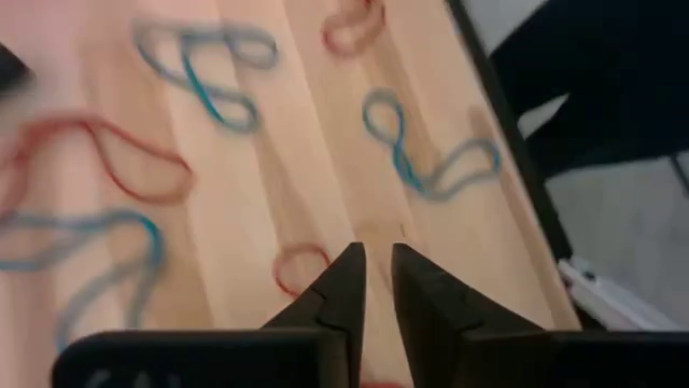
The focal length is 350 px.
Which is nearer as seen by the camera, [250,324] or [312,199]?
[250,324]

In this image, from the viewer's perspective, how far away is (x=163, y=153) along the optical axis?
201 millimetres

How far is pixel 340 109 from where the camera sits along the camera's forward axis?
0.781 ft

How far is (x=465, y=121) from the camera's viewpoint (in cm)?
26.2

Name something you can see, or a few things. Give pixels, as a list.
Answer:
- small red band (298,267)

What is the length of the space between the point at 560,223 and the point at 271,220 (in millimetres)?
217

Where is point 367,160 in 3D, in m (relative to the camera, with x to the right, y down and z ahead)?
(0.013, -0.025, 0.233)

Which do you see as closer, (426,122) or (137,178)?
(137,178)

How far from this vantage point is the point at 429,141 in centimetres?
25.0

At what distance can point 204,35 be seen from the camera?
0.227 metres

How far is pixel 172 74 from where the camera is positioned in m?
0.215

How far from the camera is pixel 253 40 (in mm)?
235

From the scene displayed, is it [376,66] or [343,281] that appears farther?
[376,66]

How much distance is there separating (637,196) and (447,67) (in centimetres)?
129.4

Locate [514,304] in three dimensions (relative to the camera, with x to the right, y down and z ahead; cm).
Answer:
(11.2, 7.2, 23.3)

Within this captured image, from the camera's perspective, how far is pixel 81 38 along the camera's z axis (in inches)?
8.14

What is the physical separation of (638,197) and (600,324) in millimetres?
1255

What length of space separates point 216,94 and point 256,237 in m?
0.095
